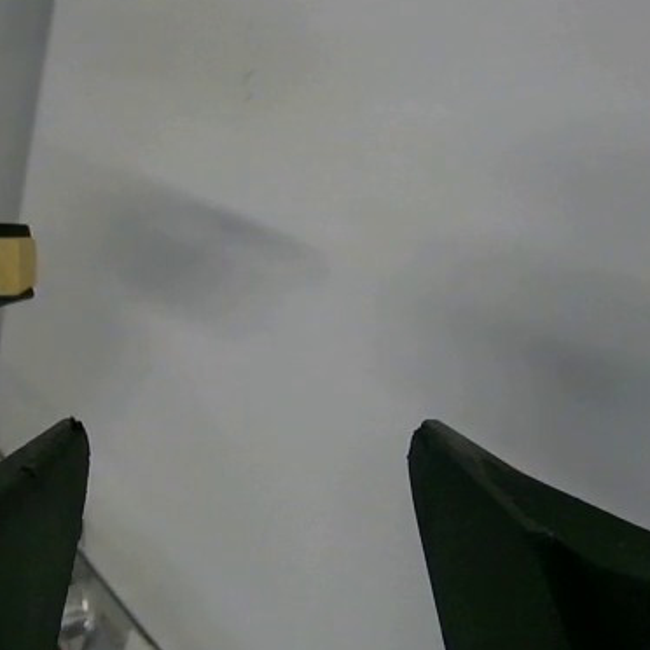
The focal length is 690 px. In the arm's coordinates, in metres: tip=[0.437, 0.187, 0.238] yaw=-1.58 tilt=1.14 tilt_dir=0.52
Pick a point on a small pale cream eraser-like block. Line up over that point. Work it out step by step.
Small pale cream eraser-like block: pixel (11, 257)
Spot straight below the gripper: (644, 393)
Gap right in the picture ≈ -0.161 m
Gap up in the picture ≈ 0.058 m
Picture right, in the arm's axes = (cos(yaw), sin(yaw)) = (cos(-1.58), sin(-1.58)) = (-0.009, -1.000)
Picture up, in the arm's axes = (-sin(yaw), cos(yaw)) = (1.000, -0.009)
Move = gap right × picture right + gap up × picture up = -0.161 × (-0.009, -1.000) + 0.058 × (1.000, -0.009) = (0.059, 0.160) m
Target = tip + move = (0.437, 0.187) + (0.059, 0.160) = (0.496, 0.347) m
Length of the move = √(0.059² + 0.160²) = 0.171 m
Lined up before the move (within 0.02 m)? 0.171 ≥ 0.02, so no
